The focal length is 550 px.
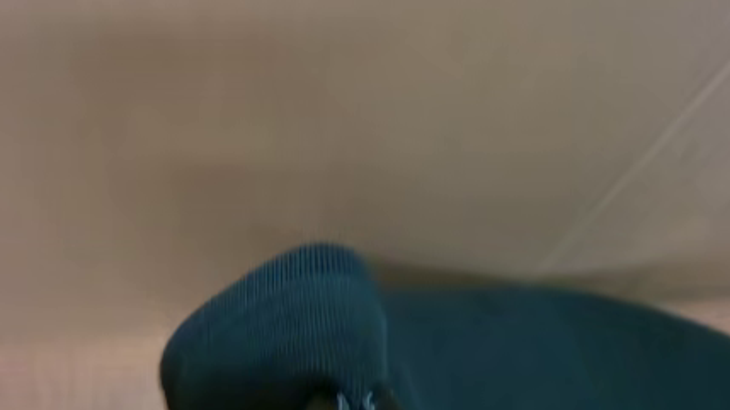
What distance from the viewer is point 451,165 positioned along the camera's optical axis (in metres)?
0.335

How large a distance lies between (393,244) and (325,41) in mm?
206

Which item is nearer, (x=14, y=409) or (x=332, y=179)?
(x=332, y=179)

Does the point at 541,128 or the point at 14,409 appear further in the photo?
the point at 14,409

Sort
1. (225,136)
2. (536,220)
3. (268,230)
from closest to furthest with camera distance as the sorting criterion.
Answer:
(225,136)
(268,230)
(536,220)

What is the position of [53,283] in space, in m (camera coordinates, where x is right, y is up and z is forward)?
(-0.230, -0.058, 0.402)

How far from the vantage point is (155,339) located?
0.499 metres

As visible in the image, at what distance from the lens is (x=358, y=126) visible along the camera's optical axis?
0.293 meters

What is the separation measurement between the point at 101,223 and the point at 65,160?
0.066 metres

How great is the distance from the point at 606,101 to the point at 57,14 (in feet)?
0.876

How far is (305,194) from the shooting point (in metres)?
0.342

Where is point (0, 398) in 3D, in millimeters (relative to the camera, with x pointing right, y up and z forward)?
(-304, -162, 451)

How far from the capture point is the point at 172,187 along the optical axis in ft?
1.047

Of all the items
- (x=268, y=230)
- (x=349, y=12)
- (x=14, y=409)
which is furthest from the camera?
(x=14, y=409)

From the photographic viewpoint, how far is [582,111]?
0.307 m

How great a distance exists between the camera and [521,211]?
39.9cm

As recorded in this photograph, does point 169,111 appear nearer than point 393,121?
Yes

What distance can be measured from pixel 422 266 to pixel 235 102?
241 mm

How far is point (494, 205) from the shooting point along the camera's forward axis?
384 mm

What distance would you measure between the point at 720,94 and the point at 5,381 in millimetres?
568

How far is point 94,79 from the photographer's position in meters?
0.241

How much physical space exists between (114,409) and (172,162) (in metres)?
0.276

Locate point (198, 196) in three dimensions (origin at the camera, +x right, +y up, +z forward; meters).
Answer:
(-0.100, 0.005, 0.329)
